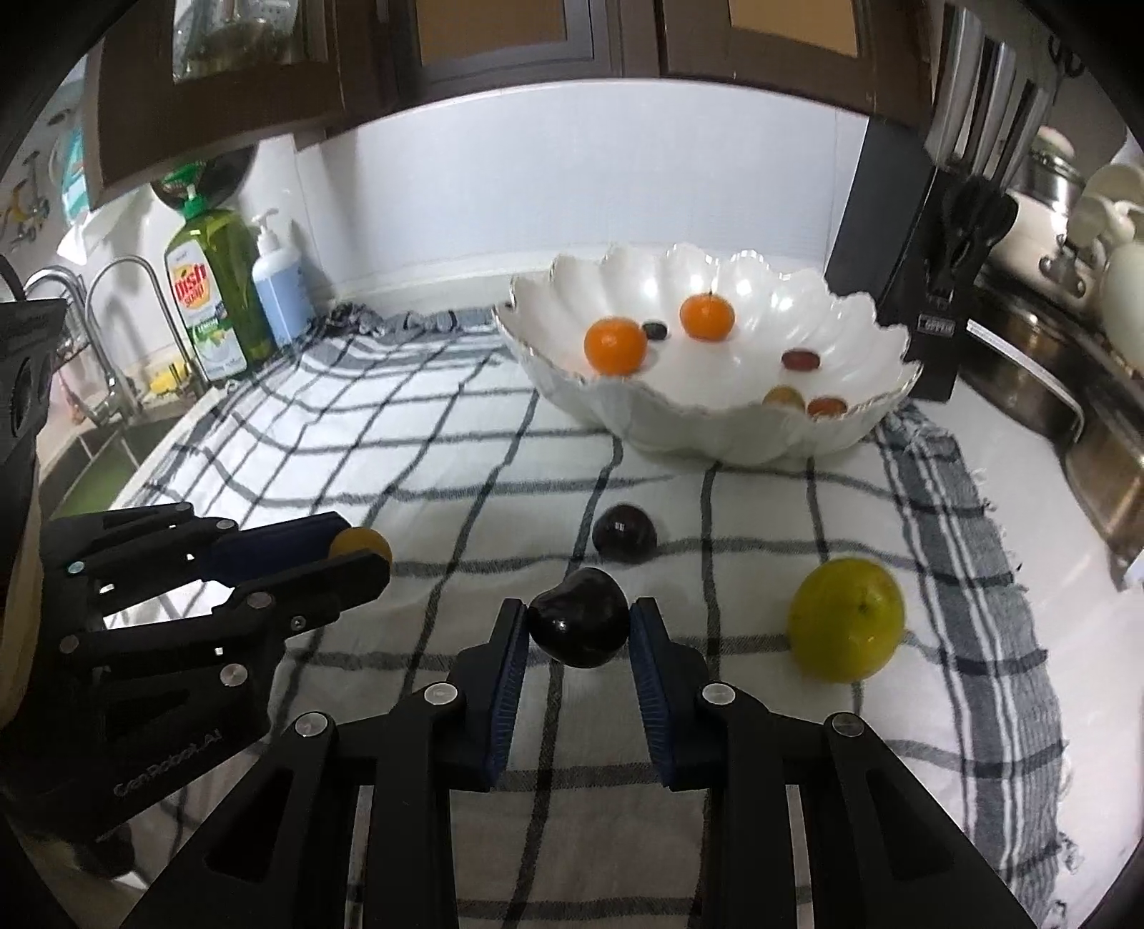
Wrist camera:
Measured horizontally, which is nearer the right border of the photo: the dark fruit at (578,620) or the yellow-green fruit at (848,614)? the yellow-green fruit
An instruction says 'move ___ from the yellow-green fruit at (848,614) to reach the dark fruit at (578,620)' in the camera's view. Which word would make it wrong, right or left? right
